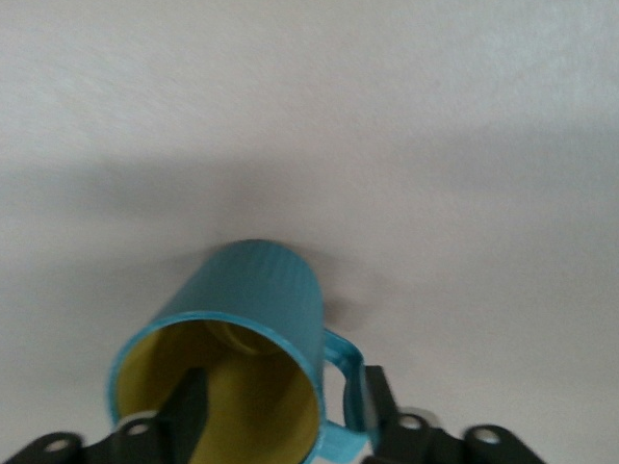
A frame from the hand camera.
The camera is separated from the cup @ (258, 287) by 163mm.
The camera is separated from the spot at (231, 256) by 195mm.
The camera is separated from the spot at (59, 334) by 246mm.
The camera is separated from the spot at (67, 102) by 207mm.
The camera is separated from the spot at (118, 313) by 240mm.
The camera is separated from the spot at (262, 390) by 200mm.
